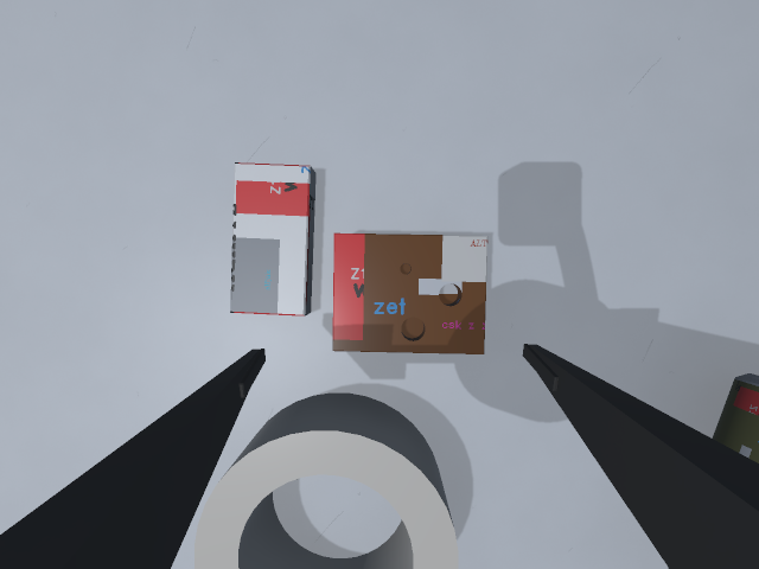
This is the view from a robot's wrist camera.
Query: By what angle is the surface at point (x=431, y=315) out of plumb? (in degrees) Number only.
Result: 90
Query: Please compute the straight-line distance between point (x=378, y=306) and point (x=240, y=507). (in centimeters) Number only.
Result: 11
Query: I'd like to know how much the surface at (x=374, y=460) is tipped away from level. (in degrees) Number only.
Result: 0
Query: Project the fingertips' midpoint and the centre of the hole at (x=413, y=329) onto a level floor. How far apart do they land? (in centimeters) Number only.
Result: 1
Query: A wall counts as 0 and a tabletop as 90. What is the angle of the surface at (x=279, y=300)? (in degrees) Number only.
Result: 90
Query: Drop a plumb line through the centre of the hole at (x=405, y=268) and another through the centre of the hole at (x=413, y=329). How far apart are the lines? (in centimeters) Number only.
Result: 3
